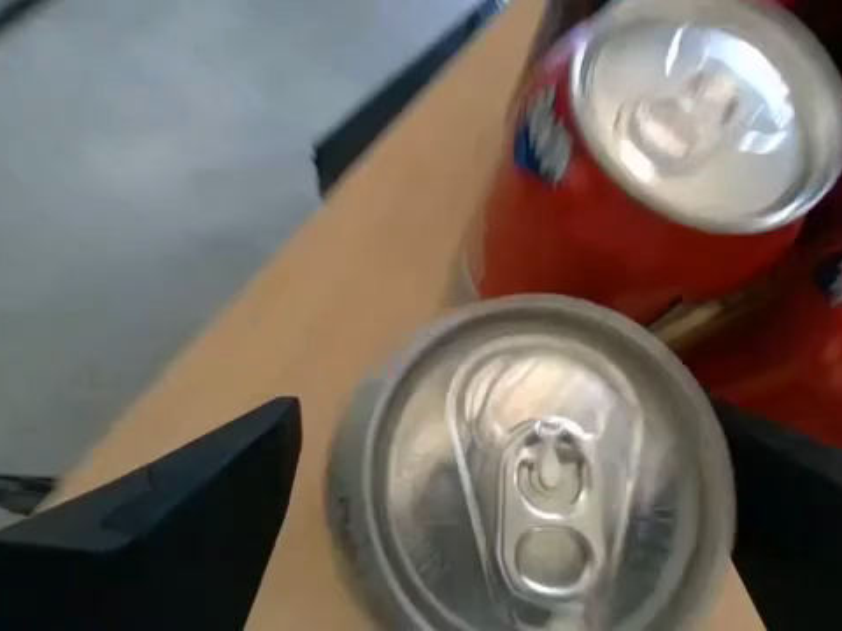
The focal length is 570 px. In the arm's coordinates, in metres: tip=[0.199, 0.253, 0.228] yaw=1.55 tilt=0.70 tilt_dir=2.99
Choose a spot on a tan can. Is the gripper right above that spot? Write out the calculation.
Tan can: pixel (532, 470)
Where the gripper would land: (487, 420)
Offset right in the image ≈ 0.001 m
Offset up in the image ≈ -0.011 m
Image right, in the arm's axes = (cos(yaw), sin(yaw)) = (cos(1.55), sin(1.55)) = (0.021, 1.000)
Image up, in the arm's axes = (-sin(yaw), cos(yaw)) = (-1.000, 0.021)
Move = offset right · image right + offset up · image up = 0.001 · (0.021, 1.000) + (-0.011) · (-1.000, 0.021) = (0.011, 0.001) m
New position = tip + move = (0.199, 0.253) + (0.011, 0.001) = (0.210, 0.254) m
Length of the move = √(0.011² + 0.001²) = 0.011 m
Lined up (within 0.02 m)? 0.011 < 0.02, so yes
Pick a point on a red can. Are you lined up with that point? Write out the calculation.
Red can: pixel (667, 167)
Where the gripper would land: (487, 420)
Offset right in the image ≈ 0.028 m
Offset up in the image ≈ 0.041 m
Image right, in the arm's axes = (cos(yaw), sin(yaw)) = (cos(1.55), sin(1.55)) = (0.021, 1.000)
Image up, in the arm's axes = (-sin(yaw), cos(yaw)) = (-1.000, 0.021)
Move = offset right · image right + offset up · image up = 0.028 · (0.021, 1.000) + 0.041 · (-1.000, 0.021) = (-0.040, 0.029) m
New position = tip + move = (0.199, 0.253) + (-0.040, 0.029) = (0.159, 0.282) m
Length of the move = √((-0.040)² + 0.029²) = 0.049 m
Lined up (within 0.02 m)? 0.049 ≥ 0.02, so no
